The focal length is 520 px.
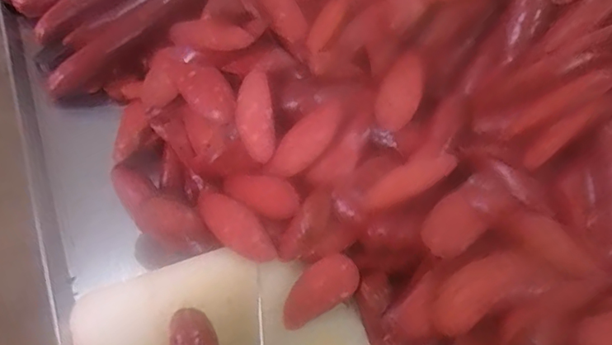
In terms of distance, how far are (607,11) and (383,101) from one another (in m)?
0.190

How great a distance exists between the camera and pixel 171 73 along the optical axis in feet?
1.770

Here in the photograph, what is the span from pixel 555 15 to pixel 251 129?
0.279 metres

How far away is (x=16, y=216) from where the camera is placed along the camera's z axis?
1.528 metres

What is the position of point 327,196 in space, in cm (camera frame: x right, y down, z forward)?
(1.9, 2.0, 44.7)

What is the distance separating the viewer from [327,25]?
1.675 feet

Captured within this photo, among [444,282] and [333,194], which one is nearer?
[444,282]

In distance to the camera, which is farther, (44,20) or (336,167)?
(44,20)

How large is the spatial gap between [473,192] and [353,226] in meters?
0.101

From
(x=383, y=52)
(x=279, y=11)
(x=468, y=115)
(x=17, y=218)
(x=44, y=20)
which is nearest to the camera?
(x=468, y=115)

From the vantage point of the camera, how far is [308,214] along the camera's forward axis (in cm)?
44.4

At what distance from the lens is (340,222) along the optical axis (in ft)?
1.455

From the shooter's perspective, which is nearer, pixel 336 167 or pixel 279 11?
pixel 336 167

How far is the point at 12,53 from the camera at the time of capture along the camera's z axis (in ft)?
2.267

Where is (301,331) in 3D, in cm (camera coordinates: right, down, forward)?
(-0.4, 12.6, 41.8)

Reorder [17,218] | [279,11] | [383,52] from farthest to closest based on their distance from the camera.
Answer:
[17,218], [279,11], [383,52]

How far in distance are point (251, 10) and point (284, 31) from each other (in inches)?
1.66

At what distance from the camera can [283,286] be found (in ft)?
1.438

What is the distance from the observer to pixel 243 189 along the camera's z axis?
1.589 ft

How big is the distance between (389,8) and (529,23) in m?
0.120

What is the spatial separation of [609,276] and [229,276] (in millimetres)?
286

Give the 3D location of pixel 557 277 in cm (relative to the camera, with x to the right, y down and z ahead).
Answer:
(17.9, 7.5, 37.3)

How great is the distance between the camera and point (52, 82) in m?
0.606
